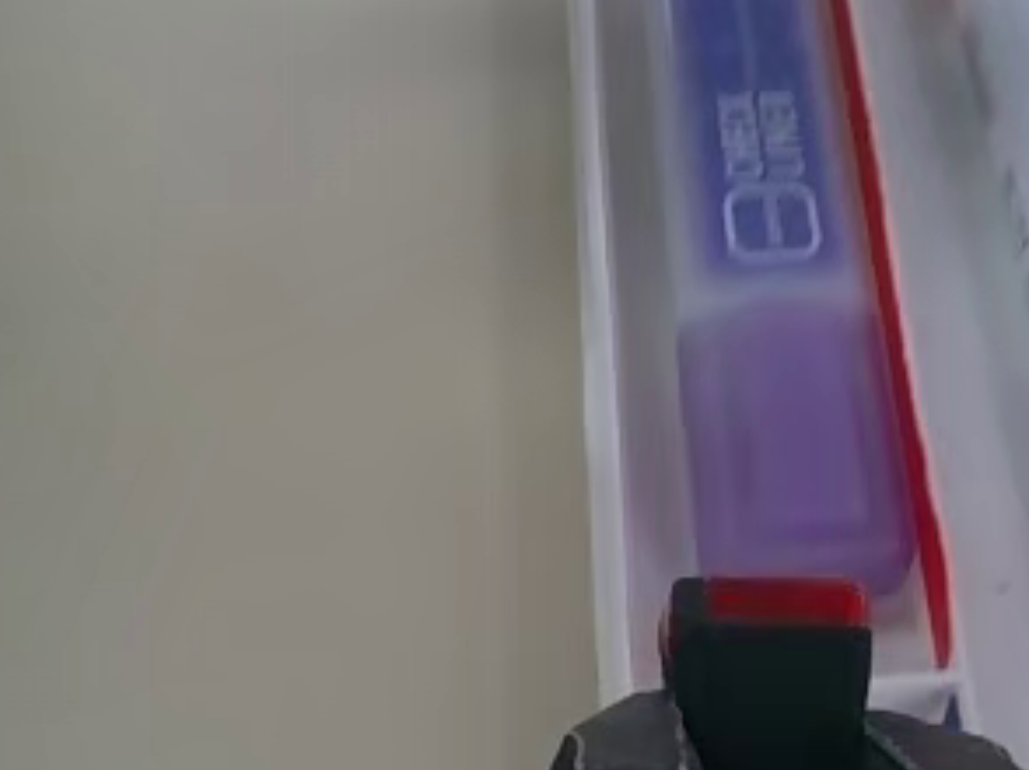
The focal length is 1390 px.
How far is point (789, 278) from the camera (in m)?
0.18
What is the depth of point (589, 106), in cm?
19.4
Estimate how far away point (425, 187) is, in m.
0.19
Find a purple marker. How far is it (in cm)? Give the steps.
Pixel: (782, 365)
Endpoints: (668, 257), (859, 233)
Span in pixels = sqrt((859 - 668)**2 + (257 - 233)**2) = 193 px
Physical span ~ 2.5 cm
Depth = focal length * physical span / span in pixels = 1390 * 2.5 / 193 = 18.0 cm
